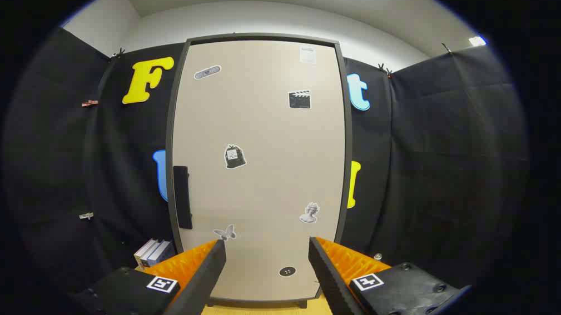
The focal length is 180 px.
Would you say the shoe cabinet @ column 258, row 168 is behind pixel column 149, row 96, depth-wise, from the camera's view?
A. Yes B. No
B
Depth reading at pixel column 270, row 149?
A. 68.5 cm B. 35.7 cm C. 252.3 cm D. 131.5 cm
B
How far does the camera sit from the dark handle @ column 182, row 196?
A. 124.2 cm B. 65.0 cm C. 237.3 cm D. 34.0 cm
D
